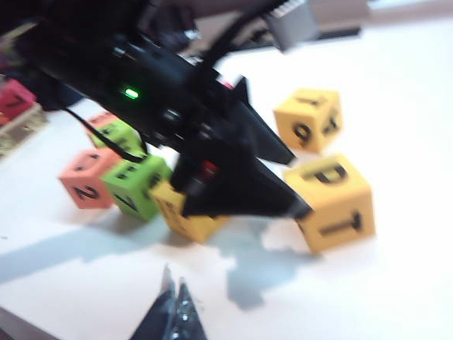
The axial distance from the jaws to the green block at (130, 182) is 217 mm.
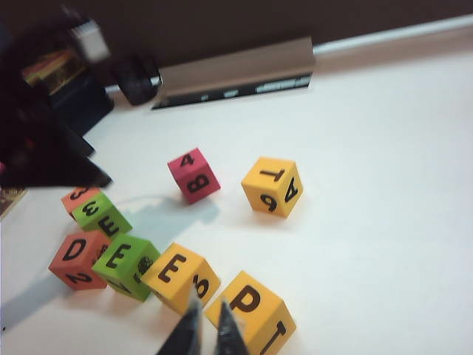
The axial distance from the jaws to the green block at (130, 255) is 206 mm.
